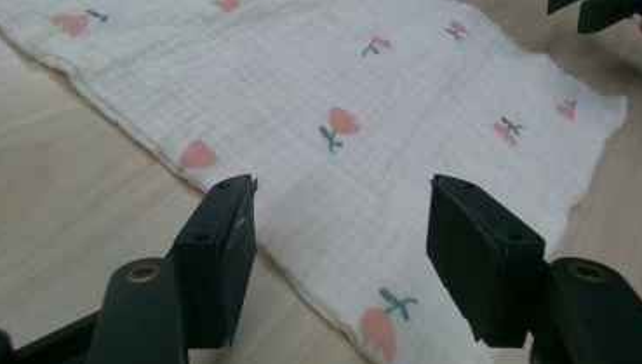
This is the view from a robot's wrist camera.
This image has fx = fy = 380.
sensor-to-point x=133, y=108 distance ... 16.0 cm.
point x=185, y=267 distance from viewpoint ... 6.9 cm.
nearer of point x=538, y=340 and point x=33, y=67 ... Point x=538, y=340.
